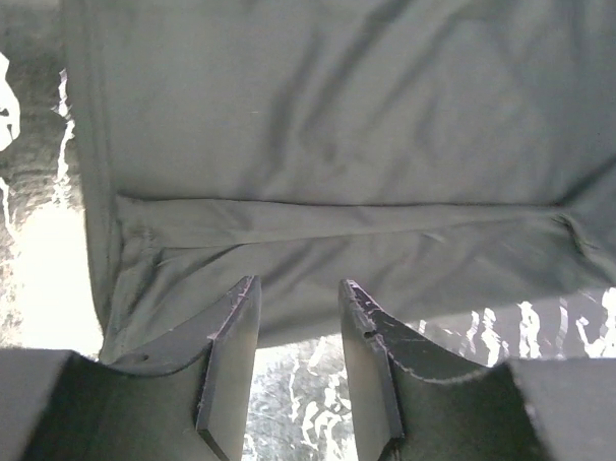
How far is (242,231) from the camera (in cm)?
28.0

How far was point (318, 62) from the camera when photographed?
0.288 m

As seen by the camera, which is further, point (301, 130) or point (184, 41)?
point (301, 130)

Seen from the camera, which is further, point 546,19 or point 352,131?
point 546,19

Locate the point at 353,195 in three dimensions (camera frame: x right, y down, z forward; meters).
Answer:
(0.035, -0.027, 0.309)

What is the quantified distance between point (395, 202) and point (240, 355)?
0.798 feet

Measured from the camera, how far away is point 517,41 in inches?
13.86

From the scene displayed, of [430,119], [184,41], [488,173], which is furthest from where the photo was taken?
[488,173]

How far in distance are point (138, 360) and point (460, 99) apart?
33.7 centimetres

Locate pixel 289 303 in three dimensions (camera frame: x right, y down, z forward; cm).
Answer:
(-1.4, 5.5, 29.7)

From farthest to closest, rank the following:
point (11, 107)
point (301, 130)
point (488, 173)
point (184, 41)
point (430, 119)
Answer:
point (488, 173) → point (430, 119) → point (301, 130) → point (184, 41) → point (11, 107)

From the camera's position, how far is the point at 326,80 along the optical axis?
29.2cm

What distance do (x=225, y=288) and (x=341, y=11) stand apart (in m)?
0.218

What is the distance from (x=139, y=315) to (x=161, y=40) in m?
0.178

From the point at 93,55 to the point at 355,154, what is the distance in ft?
0.609

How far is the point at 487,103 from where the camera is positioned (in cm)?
34.6

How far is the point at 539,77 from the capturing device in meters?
0.365

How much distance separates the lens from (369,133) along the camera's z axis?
0.308 metres

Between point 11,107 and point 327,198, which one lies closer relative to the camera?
point 11,107

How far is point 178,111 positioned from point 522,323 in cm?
36.7

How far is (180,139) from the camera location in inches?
10.23

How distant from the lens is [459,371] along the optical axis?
0.229 ft

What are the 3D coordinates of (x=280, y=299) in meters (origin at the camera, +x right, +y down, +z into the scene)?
(-0.021, 0.051, 0.294)
